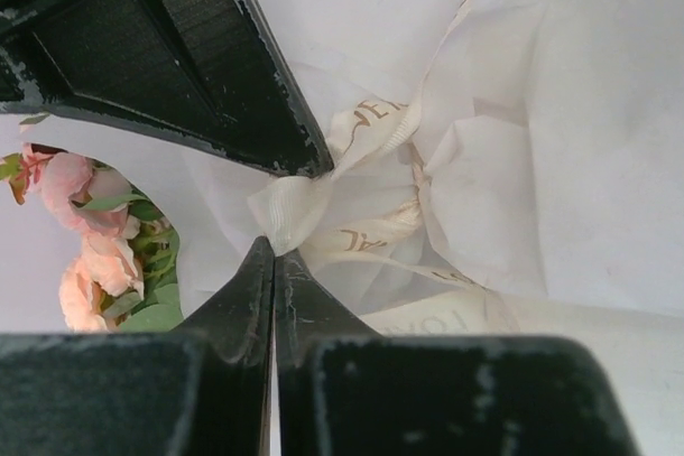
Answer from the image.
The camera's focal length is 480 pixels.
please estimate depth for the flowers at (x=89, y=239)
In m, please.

0.330

